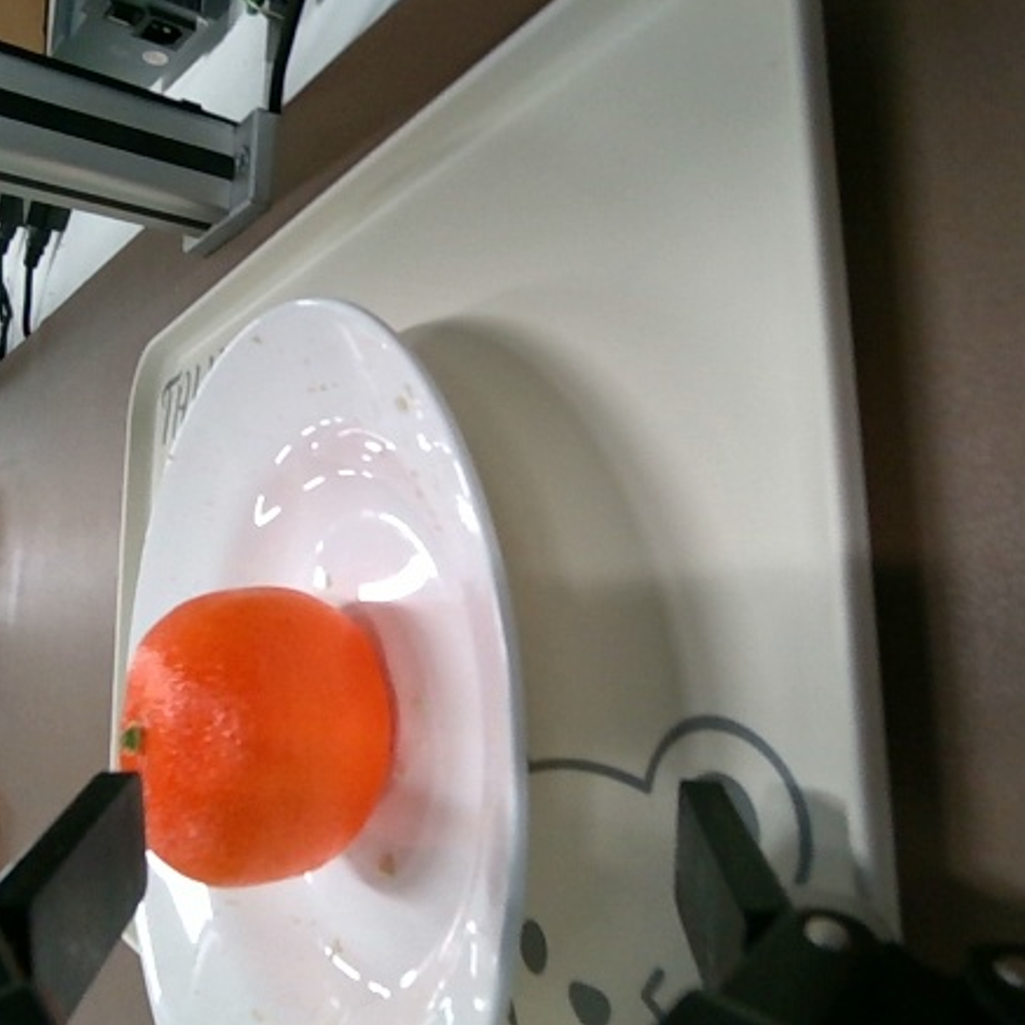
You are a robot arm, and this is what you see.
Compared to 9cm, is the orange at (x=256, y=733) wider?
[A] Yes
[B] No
B
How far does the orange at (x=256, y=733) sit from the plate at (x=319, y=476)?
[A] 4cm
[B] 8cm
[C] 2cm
B
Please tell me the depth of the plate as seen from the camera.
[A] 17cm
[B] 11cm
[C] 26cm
C
